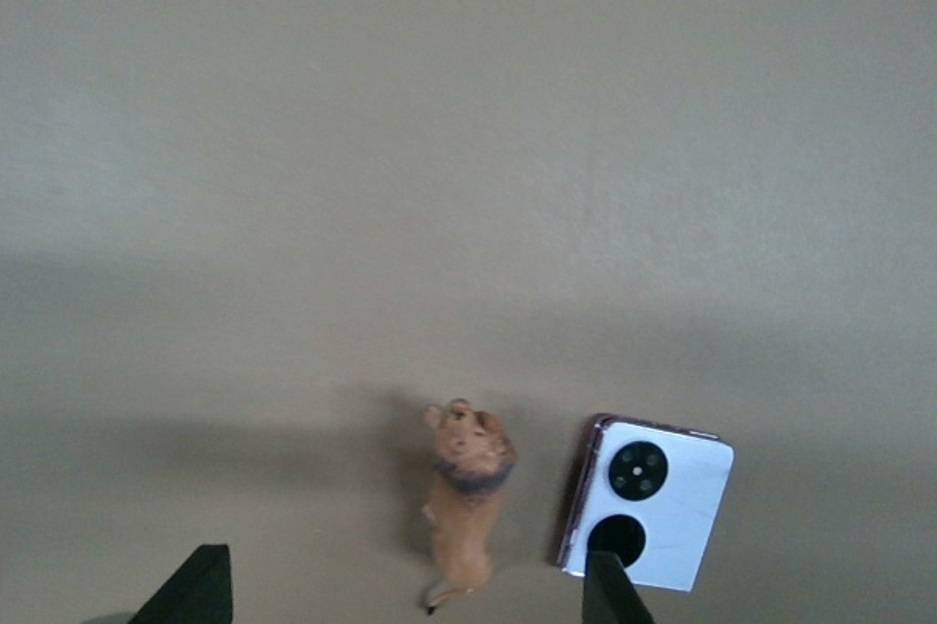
Which side of the lion is the phone not on, left or right?
Left
With the camera turned upside down around its lens axis, which side of the lion would the phone be on, left or right?
Left
